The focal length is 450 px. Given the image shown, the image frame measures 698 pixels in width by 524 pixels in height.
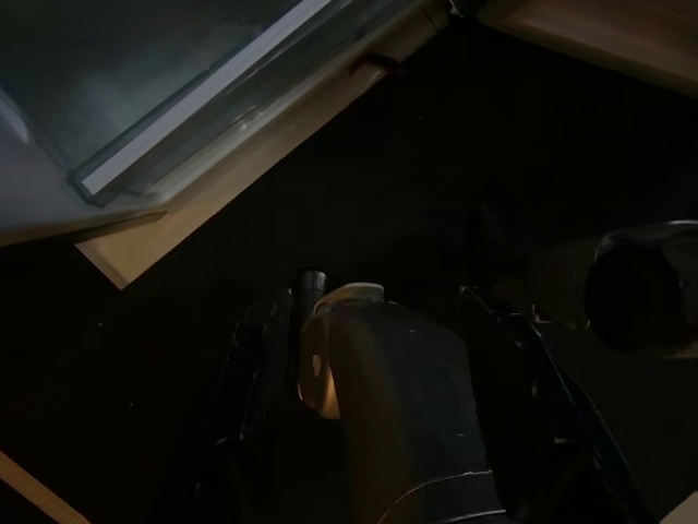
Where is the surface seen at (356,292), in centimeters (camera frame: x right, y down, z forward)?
(0.3, 2.6, 38.2)

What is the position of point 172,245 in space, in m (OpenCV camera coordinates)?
(-0.261, -0.023, 0.645)

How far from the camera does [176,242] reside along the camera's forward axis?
0.645 m

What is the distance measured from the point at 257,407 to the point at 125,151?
1.219ft

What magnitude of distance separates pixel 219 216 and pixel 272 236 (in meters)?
0.081

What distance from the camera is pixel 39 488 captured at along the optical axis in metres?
0.652

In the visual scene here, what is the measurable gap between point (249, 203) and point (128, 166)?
27.9 centimetres

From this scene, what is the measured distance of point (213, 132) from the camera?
52.9 centimetres

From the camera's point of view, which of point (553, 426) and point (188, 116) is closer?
point (553, 426)

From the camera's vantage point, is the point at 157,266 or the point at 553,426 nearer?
the point at 553,426

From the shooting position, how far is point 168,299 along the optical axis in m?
0.655

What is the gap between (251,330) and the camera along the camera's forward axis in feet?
0.279

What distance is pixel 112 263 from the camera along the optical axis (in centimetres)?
63.5

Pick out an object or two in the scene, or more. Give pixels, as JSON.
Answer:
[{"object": "pale cap", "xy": [358, 293]}]

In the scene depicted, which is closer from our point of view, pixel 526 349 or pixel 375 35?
pixel 526 349

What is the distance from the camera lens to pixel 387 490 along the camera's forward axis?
14.2 centimetres

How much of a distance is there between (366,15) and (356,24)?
0.017 meters

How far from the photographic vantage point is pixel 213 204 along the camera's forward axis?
643 mm
